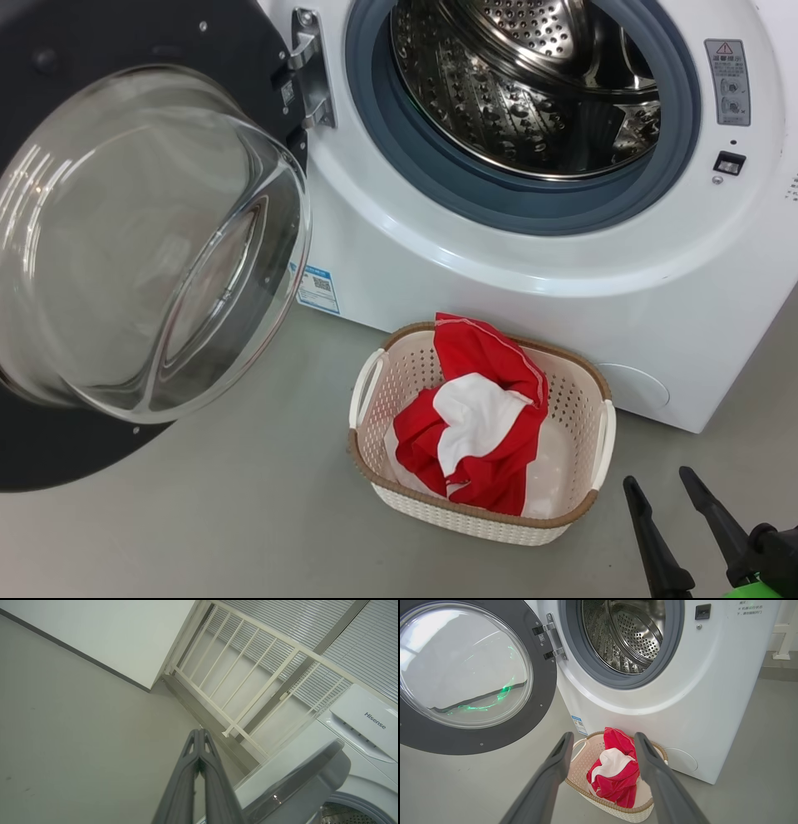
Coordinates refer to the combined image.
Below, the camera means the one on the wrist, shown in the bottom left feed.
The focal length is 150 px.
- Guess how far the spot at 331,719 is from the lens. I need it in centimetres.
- 33.9 centimetres
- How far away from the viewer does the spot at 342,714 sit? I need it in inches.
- 12.9 inches
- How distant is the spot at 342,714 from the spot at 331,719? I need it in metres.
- 0.025 metres
